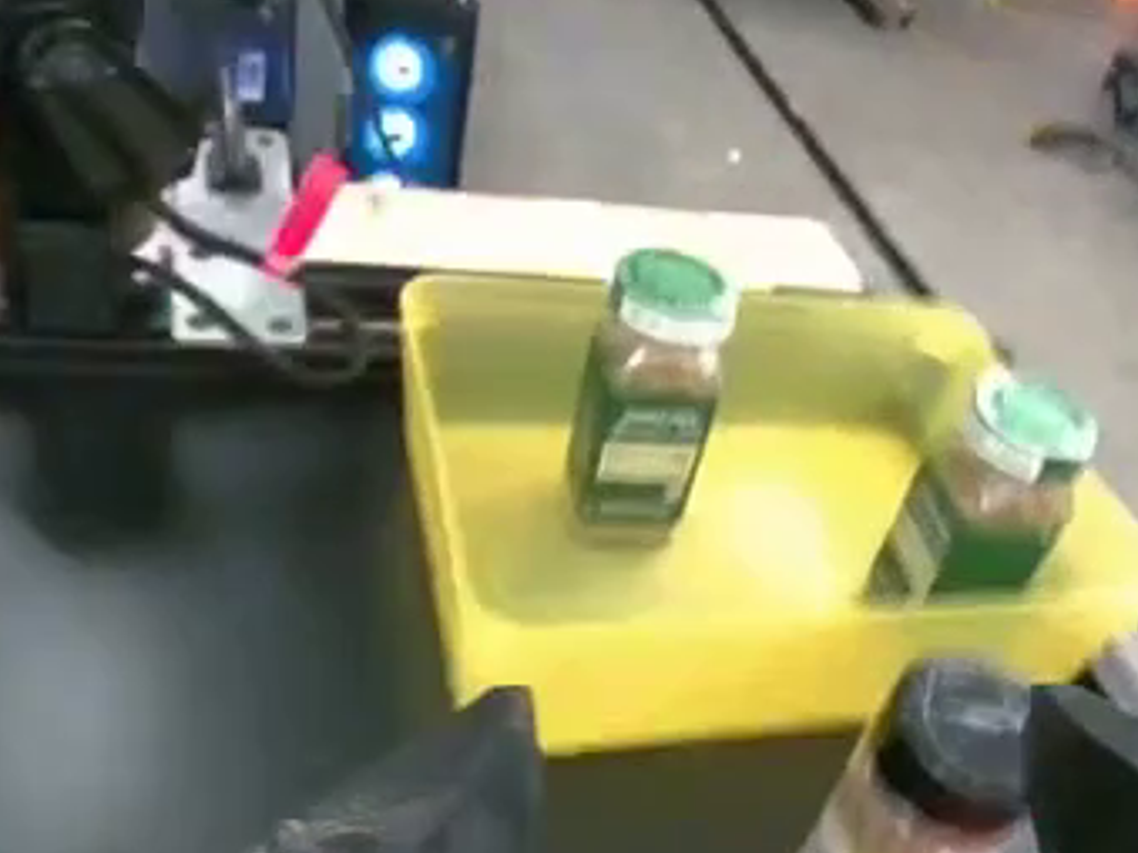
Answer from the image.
Question: is the green-capped jar located at column 652, row 377 thinner than 10 cm across
(Y/N)
Answer: Y

Question: Estimate depth: the cap located at column 951, row 767.
Answer: Depth: 25.1 cm.

Question: how far between the green-capped jar located at column 652, row 377 and the cap located at column 951, row 767
Answer: They're about 18.2 cm apart.

